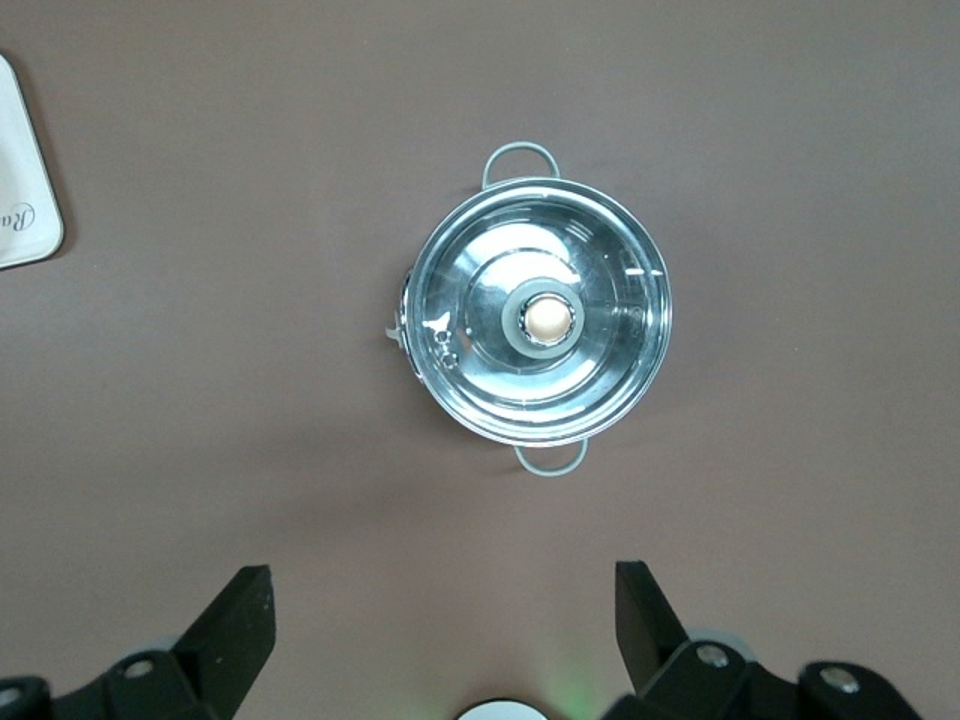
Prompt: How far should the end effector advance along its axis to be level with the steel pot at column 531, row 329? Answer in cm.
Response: 31.9 cm forward.

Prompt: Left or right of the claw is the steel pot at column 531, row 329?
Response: Should be right.

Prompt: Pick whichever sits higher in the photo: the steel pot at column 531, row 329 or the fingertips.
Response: The steel pot at column 531, row 329 is higher in the photo.

